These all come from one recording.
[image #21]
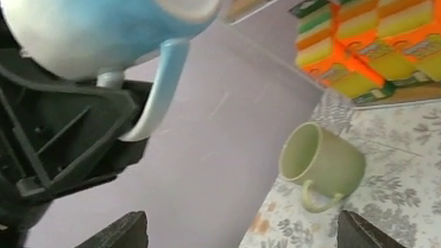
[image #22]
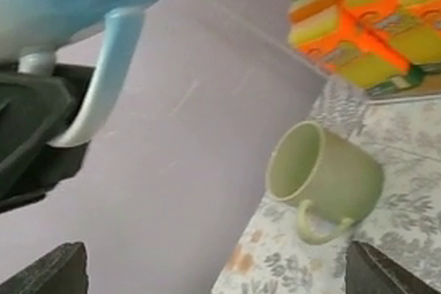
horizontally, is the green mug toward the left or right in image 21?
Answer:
Right.
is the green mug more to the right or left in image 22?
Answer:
Right.
